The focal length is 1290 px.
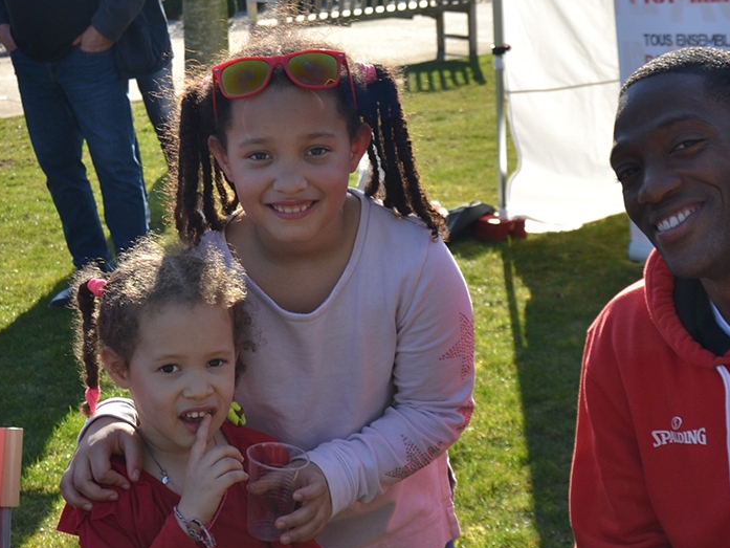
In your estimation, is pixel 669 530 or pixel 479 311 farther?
pixel 479 311

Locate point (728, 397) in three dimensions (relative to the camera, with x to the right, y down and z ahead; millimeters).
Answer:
(600, 203, 2146)

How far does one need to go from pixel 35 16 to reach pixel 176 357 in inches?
153

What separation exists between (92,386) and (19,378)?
3233 mm

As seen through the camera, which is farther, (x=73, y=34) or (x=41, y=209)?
(x=41, y=209)

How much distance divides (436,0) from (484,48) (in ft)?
3.76

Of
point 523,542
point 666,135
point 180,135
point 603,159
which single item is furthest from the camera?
point 603,159

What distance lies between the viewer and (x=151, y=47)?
6.07 metres

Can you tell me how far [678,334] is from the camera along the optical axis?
218 centimetres

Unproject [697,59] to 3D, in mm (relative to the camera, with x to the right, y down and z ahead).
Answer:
(559, -362, 2169)

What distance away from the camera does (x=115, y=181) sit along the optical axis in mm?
6081

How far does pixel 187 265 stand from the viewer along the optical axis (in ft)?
7.69

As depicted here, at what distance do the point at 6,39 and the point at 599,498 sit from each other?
4.34 m

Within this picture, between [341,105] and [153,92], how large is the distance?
16.1 feet

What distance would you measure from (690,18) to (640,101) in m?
4.12

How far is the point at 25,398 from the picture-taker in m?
5.44

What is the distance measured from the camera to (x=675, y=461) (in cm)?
223

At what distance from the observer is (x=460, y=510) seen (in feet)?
14.3

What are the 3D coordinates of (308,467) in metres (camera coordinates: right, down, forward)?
(-0.10, 0.34, 2.30)

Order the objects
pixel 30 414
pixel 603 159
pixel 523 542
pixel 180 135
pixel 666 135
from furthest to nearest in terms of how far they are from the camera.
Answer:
pixel 603 159
pixel 30 414
pixel 523 542
pixel 180 135
pixel 666 135

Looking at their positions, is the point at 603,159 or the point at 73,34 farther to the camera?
the point at 603,159

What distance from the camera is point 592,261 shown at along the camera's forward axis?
6.95m

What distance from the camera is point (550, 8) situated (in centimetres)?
753
